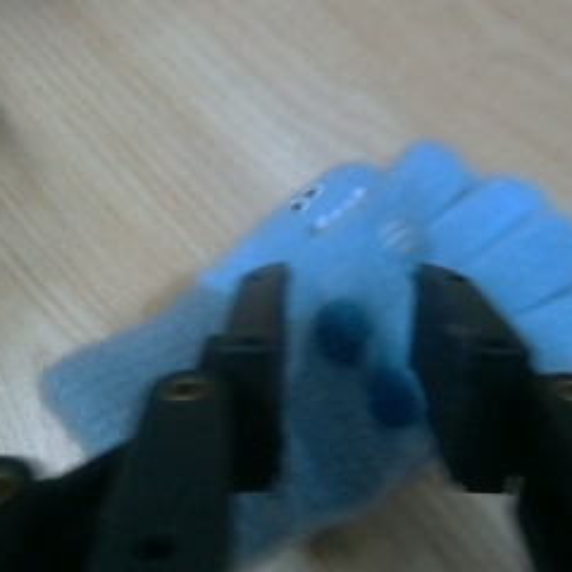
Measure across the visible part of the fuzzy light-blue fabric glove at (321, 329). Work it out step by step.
True size ≈ 6.6 cm
Edge pixels: (266, 222), (400, 482)
Size in the image = sqrt((400 - 266)^2 + (482 - 222)^2) = 292 px
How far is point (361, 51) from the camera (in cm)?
18.3
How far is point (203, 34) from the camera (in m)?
0.189
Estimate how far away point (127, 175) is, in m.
0.167
